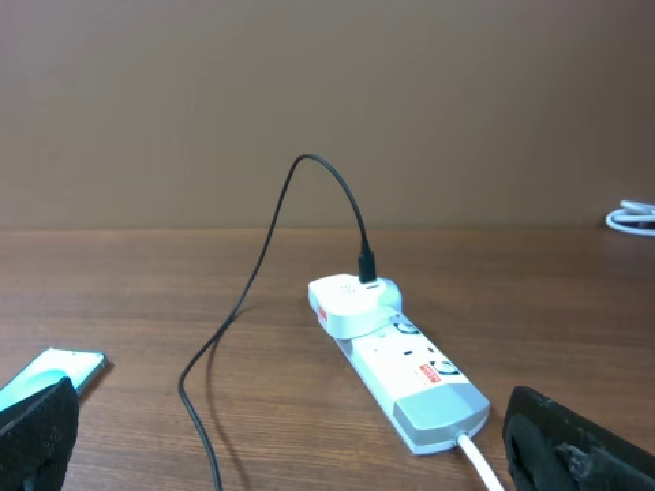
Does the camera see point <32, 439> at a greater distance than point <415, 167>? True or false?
false
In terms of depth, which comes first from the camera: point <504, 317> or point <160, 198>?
point <504, 317>
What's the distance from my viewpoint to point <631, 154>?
about 58.3cm
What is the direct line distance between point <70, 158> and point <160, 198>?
about 14.5cm
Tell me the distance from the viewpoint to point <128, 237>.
about 63.5cm
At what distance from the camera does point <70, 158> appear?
about 62.8cm
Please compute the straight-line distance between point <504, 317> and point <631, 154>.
about 31.5cm
